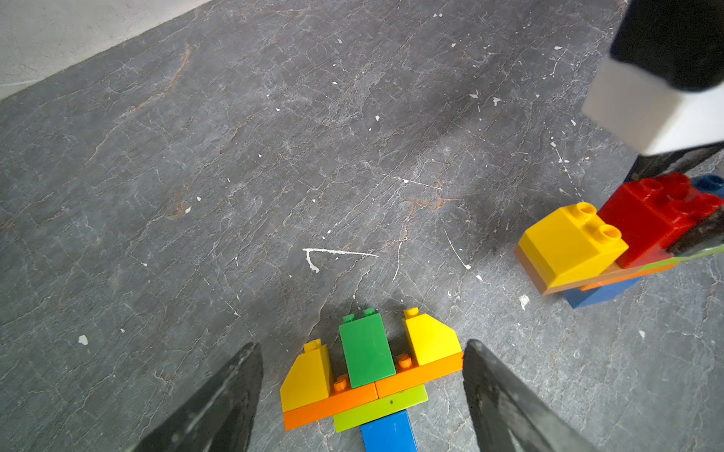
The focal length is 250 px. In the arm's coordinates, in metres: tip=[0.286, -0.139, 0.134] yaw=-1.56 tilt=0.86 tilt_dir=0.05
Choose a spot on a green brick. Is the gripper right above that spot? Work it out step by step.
Green brick: pixel (366, 348)
Going straight down, the gripper lands at: (366, 344)
Error right in the image ~ 0.000 m
Error up in the image ~ -0.003 m
Image right, in the arm's axes = (cos(yaw), sin(yaw)) = (cos(-1.56), sin(-1.56)) = (0.011, -1.000)
Image up, in the arm's axes = (-sin(yaw), cos(yaw)) = (1.000, 0.011)
Move = error right * image right + error up * image up = 0.000 * (0.011, -1.000) + (-0.003) * (1.000, 0.011) = (-0.003, 0.000) m
Target = tip + move = (0.286, -0.139) + (-0.003, 0.000) = (0.283, -0.139) m
Length of the move = sqrt((-0.003)**2 + 0.000**2) = 0.003 m
Lined up (within 0.02 m)? 0.003 < 0.02, so yes
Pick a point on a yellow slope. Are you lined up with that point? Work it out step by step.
Yellow slope: pixel (571, 242)
Going straight down, the gripper lands at: (366, 344)
Error right in the image ~ 0.118 m
Error up in the image ~ 0.051 m
Image right, in the arm's axes = (cos(yaw), sin(yaw)) = (cos(-1.56), sin(-1.56)) = (0.011, -1.000)
Image up, in the arm's axes = (-sin(yaw), cos(yaw)) = (1.000, 0.011)
Move = error right * image right + error up * image up = 0.118 * (0.011, -1.000) + 0.051 * (1.000, 0.011) = (0.052, -0.117) m
Target = tip + move = (0.286, -0.139) + (0.052, -0.117) = (0.338, -0.256) m
Length of the move = sqrt(0.052**2 + (-0.117)**2) = 0.128 m
Lined up (within 0.02 m)? 0.128 >= 0.02, so no
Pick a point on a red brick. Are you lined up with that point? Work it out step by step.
Red brick: pixel (651, 219)
Going straight down, the gripper lands at: (366, 344)
Error right in the image ~ 0.157 m
Error up in the image ~ 0.059 m
Image right, in the arm's axes = (cos(yaw), sin(yaw)) = (cos(-1.56), sin(-1.56)) = (0.011, -1.000)
Image up, in the arm's axes = (-sin(yaw), cos(yaw)) = (1.000, 0.011)
Move = error right * image right + error up * image up = 0.157 * (0.011, -1.000) + 0.059 * (1.000, 0.011) = (0.061, -0.156) m
Target = tip + move = (0.286, -0.139) + (0.061, -0.156) = (0.347, -0.295) m
Length of the move = sqrt(0.061**2 + (-0.156)**2) = 0.168 m
Lined up (within 0.02 m)? 0.168 >= 0.02, so no
